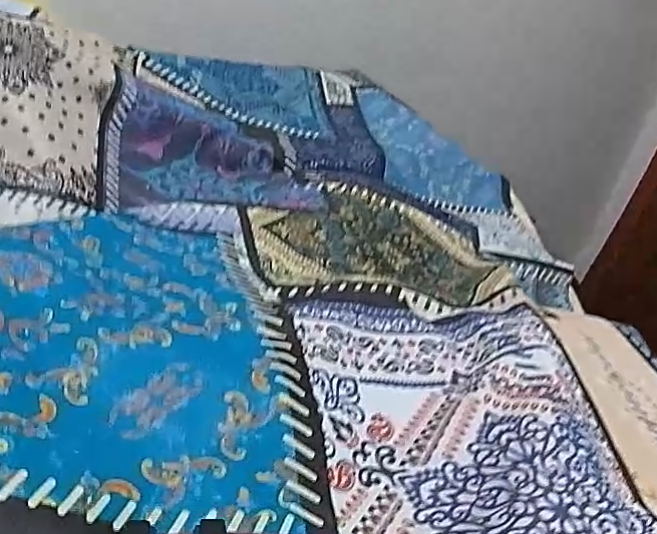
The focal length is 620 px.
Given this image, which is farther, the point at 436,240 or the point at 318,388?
the point at 436,240

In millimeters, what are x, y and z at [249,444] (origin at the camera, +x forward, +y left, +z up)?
(234, 30, -70)

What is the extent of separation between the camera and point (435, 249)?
0.530m

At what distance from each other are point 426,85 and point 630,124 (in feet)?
3.014

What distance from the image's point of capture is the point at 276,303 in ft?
1.066

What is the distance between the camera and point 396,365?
0.316m

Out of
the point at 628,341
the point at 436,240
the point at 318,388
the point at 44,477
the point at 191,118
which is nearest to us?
the point at 44,477

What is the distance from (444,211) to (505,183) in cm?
19.5

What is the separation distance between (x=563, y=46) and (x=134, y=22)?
1.267m

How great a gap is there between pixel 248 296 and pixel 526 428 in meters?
0.159

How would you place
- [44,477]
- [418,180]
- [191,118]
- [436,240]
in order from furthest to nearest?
1. [418,180]
2. [191,118]
3. [436,240]
4. [44,477]

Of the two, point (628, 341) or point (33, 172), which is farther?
point (628, 341)

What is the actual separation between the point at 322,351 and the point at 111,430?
0.115m

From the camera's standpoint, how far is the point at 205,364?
0.843 ft

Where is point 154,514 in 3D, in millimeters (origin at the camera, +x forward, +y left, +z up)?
(194, 59, -85)

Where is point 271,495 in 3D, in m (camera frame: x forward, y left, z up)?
(0.221, 0.020, -0.086)

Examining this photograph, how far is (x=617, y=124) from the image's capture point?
2.035m

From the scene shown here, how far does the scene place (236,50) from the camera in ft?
4.728

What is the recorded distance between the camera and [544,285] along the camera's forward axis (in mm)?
664

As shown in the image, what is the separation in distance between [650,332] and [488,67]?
101.7 cm

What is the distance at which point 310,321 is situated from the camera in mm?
313

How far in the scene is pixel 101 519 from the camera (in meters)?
0.177

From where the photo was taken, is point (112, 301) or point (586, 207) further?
point (586, 207)
